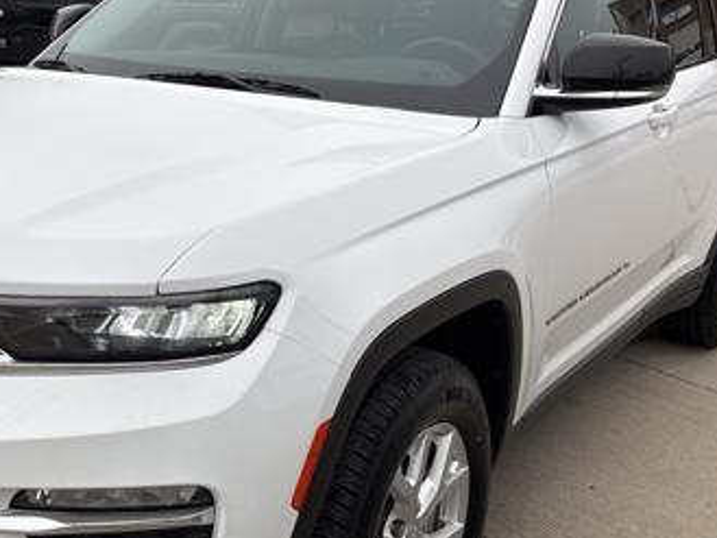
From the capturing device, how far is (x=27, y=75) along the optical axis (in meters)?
3.53

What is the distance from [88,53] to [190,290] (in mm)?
1953

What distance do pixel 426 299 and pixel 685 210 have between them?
7.16 ft

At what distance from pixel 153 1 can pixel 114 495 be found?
2.34 metres

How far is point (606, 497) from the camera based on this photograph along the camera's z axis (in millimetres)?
3782

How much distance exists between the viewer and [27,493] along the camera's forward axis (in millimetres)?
1901

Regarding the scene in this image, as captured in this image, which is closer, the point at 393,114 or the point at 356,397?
the point at 356,397

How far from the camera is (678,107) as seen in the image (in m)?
4.07

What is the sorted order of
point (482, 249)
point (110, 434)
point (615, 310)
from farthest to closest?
point (615, 310) > point (482, 249) > point (110, 434)

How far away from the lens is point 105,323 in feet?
6.30

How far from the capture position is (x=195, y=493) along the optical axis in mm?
1943

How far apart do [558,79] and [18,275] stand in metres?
1.79

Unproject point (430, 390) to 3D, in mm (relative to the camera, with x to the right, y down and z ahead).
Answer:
(149, 257, 2417)

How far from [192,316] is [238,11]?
1888 millimetres

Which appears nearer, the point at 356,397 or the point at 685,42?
the point at 356,397

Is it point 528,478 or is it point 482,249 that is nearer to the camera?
point 482,249

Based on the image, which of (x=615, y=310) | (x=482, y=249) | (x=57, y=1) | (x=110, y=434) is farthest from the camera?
(x=57, y=1)

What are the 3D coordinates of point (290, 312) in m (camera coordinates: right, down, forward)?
(-0.12, 0.08, 2.04)

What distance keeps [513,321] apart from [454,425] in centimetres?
35

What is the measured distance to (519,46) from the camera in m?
3.11

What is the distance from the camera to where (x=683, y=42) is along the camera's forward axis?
4.39 metres

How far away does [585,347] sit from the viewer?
355 centimetres

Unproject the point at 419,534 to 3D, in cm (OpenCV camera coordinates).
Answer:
(13, 59, 256)
